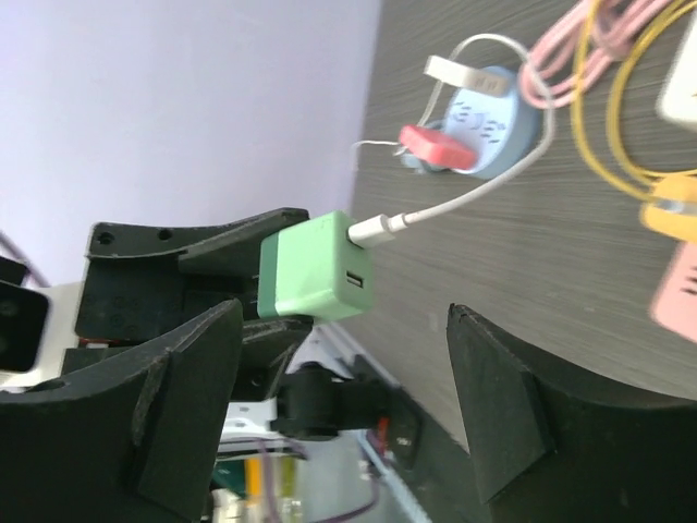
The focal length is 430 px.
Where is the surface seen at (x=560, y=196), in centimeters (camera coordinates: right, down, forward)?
(16.9, -5.2, 34.0)

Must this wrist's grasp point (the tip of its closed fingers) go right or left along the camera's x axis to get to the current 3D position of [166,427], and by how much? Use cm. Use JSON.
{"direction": "left", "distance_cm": 3.6}

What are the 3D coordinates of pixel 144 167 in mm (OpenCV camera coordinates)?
(-339, -154, 697)

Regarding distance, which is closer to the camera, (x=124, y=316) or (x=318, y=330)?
(x=124, y=316)

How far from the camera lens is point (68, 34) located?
0.62 m

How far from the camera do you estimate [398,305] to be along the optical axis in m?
0.57

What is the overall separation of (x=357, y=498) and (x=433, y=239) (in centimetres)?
40.6

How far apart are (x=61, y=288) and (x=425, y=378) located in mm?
379

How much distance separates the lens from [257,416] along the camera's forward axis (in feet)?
1.64

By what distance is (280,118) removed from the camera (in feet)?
2.49

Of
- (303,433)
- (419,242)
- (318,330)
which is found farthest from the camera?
(318,330)

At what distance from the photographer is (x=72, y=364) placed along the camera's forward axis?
19.4cm

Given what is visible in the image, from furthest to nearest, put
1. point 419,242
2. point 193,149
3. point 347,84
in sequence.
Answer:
1. point 347,84
2. point 193,149
3. point 419,242

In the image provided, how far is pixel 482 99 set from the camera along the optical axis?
1.296 feet

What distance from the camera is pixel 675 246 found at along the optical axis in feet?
0.84

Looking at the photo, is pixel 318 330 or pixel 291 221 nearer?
pixel 291 221

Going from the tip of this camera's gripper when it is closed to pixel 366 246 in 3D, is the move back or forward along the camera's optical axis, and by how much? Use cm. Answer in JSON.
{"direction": "forward", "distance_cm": 2.6}

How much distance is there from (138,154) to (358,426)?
0.55m

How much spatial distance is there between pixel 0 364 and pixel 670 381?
0.36m

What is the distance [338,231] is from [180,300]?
115 millimetres

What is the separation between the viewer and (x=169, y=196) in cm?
72.1

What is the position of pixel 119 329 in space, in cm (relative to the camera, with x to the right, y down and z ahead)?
(-11.9, 3.5, 21.9)

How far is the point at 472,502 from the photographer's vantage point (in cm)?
39.7

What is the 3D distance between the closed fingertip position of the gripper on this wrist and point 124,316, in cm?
13.6

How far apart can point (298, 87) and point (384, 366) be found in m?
0.51

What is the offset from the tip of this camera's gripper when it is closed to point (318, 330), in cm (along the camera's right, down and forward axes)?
(-5.9, 11.9, 69.3)
